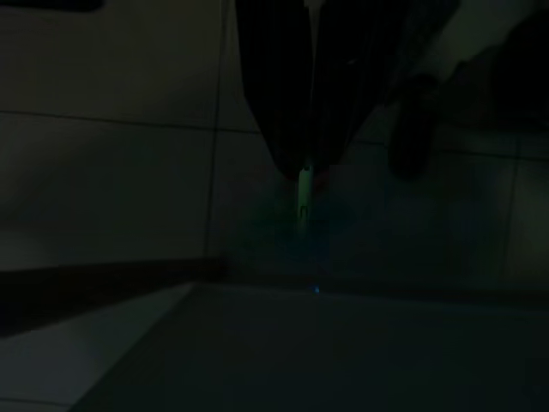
Q: What's the depth to pixel (222,97)? (Unit: centimetres)
A: Around 60.1 centimeters.
Q: what depth is pixel (231,258) at
(Unit: centimetres)
A: Around 61.5 centimeters.
Q: If I'm looking through this camera, how far away is pixel (485,144)? (Unit: centimetres)
A: Around 59.5 centimeters.
Q: Determine whether pixel (193,236) is located at a distance greater than 150 centimeters from the camera.
A: No.
Q: Pixel (225,121) — depth? (Unit: centimetres)
A: Around 60.5 centimeters.
Q: I need to know if pixel (232,137) is closer than 100 centimeters to the camera.
A: Yes.
Q: Distance from pixel (492,251) to pixel (485,144)? (Unit: centimetres)
A: Around 19.3 centimeters.
